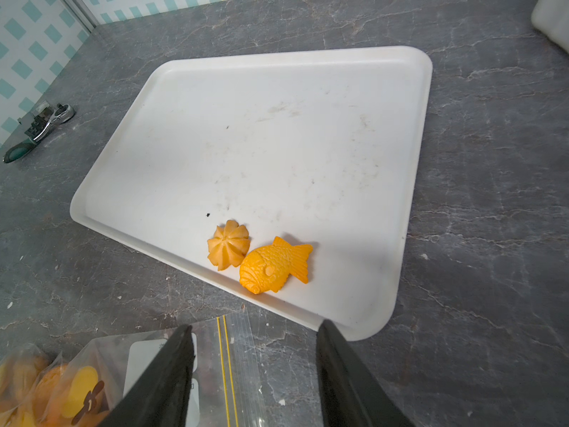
> How far do I shift left or right to line up with the white tray located at (274, 141) in m?
0.024 meters right.
> Does the end effector need a leftward or rightward shift to align with the fish-shaped cookie located at (277, 260)?
Right.
> How far in the gripper's pointing direction does the fish-shaped cookie located at (277, 260) lie beyond the fingertips in m?
0.094 meters.
> By how much should the gripper move forward to bring its tips level with the white tray located at (274, 141) in m?
0.206 meters.
